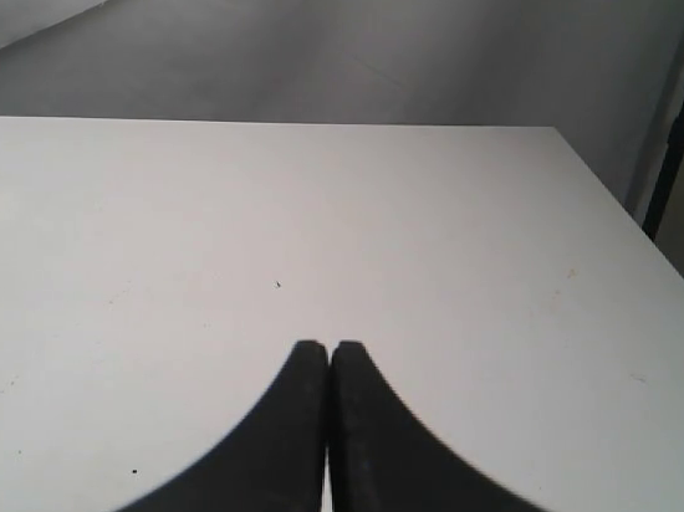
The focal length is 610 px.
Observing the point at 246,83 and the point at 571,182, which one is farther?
the point at 246,83

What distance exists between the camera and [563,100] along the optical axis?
90.1cm

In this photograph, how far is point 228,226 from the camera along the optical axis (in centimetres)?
49.8

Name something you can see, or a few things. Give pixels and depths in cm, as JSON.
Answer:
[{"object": "dark stand pole", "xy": [677, 134], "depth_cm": 91.9}]

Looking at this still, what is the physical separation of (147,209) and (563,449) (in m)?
0.362

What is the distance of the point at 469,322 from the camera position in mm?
418

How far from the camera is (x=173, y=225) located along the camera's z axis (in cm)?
49.5

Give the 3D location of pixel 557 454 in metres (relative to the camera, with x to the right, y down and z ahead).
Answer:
(0.114, 0.105, 0.334)

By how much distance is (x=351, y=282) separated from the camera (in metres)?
0.446

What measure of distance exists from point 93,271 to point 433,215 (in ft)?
0.912

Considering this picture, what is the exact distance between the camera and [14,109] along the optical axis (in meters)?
0.893

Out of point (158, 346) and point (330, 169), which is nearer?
point (158, 346)

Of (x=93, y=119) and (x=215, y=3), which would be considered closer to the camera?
(x=93, y=119)

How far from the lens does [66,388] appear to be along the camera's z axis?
349 mm

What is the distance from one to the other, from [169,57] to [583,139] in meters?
0.620

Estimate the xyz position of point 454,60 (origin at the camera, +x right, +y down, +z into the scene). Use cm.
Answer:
(15.8, -27.6, 86.8)

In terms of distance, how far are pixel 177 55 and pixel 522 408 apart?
27.89 inches

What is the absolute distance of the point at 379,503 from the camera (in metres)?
0.063
